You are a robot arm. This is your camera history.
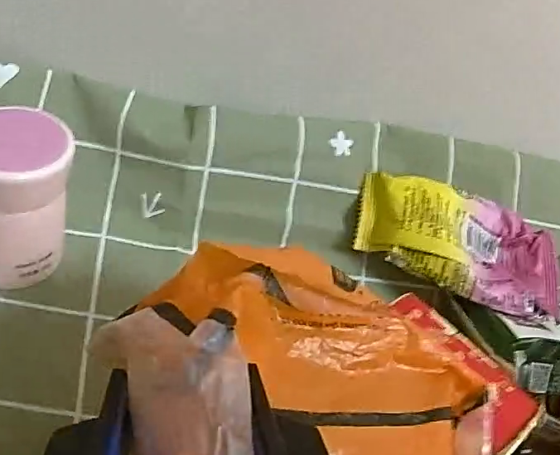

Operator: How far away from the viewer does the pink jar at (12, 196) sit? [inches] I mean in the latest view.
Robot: 6.7
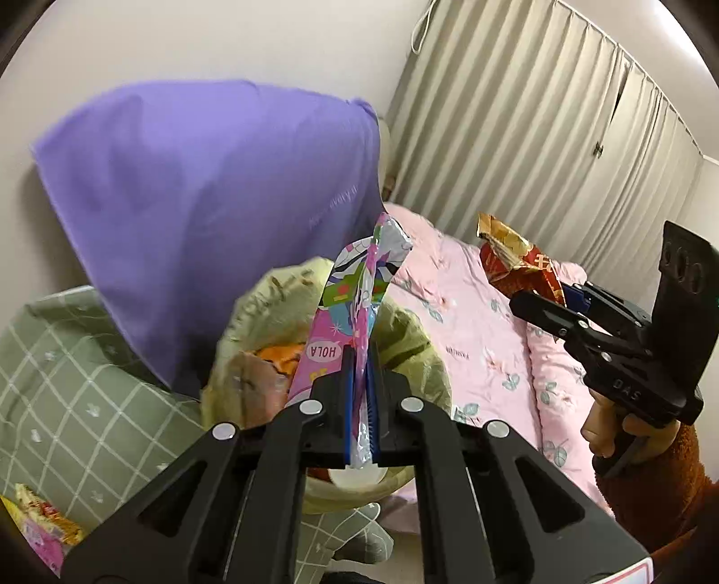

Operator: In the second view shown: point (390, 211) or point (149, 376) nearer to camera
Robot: point (149, 376)
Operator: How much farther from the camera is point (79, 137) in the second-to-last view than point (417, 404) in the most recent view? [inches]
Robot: 6.5
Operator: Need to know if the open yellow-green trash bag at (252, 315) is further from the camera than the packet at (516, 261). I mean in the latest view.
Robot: Yep
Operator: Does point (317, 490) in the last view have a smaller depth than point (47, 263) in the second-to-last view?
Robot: Yep
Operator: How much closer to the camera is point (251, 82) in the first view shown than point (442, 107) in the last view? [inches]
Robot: 47.5
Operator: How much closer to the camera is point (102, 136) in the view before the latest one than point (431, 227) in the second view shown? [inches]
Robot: 47.1
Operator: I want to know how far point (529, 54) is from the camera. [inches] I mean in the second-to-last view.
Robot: 10.6
